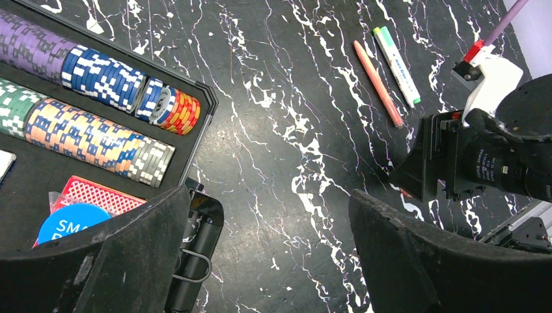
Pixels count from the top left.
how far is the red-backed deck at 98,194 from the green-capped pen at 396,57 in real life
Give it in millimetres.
Approximately 414 mm.
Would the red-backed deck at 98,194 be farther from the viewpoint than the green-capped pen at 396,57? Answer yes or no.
no
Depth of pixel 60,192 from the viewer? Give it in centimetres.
Roughly 22.5 cm from the viewpoint.
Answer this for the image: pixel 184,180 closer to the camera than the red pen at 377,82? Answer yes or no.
yes
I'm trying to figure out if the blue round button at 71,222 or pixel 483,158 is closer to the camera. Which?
The blue round button at 71,222, it seems.
